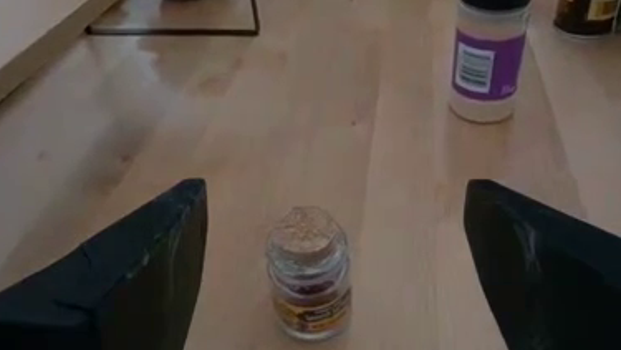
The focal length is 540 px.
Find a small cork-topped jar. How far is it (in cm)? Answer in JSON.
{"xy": [307, 272], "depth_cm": 24.0}
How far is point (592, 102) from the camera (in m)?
0.396
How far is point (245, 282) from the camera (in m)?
0.297
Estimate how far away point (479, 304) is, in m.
0.271
